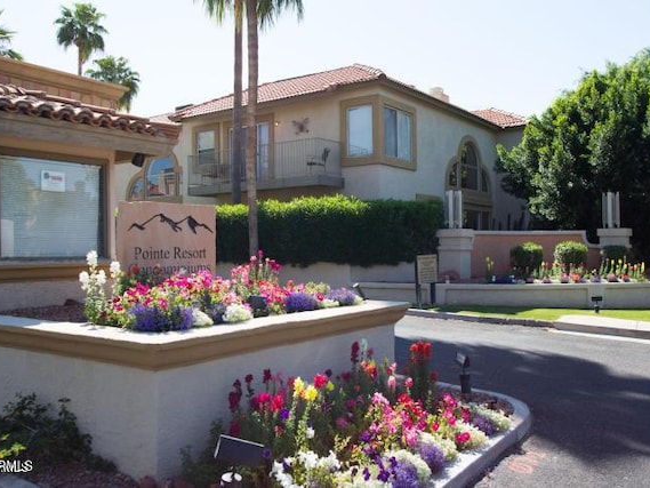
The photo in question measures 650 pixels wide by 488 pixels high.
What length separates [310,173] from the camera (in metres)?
21.8

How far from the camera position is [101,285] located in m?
5.61

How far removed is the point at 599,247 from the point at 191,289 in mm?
17340

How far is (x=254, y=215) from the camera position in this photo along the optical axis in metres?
17.9

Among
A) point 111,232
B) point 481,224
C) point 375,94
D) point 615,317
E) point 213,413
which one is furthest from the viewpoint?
point 481,224

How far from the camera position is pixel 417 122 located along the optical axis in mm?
23096

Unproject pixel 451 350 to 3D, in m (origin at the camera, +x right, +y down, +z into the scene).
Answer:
(2.10, 1.76, 10.24)

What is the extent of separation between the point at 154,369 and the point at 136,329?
690 mm

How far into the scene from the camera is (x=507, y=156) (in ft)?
79.5

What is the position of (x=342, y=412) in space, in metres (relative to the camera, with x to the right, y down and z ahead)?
(0.14, 1.36, 4.99)

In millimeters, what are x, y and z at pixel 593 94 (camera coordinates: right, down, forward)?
(9255, -5162, 21418)

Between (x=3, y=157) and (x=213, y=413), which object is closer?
(x=213, y=413)

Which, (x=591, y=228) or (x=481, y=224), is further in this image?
(x=481, y=224)

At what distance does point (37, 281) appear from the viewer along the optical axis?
23.7ft

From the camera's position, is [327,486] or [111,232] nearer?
[327,486]

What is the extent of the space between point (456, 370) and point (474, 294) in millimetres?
8047

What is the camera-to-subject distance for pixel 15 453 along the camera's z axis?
4341 mm

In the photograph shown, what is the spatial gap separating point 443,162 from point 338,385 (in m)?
20.1

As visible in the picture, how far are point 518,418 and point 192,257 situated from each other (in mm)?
3971

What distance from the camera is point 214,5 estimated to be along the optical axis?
18350 millimetres

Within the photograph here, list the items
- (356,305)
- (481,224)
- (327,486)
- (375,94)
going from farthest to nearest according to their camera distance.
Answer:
(481,224) > (375,94) > (356,305) > (327,486)

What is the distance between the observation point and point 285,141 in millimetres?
23274

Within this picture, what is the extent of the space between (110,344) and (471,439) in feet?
9.72
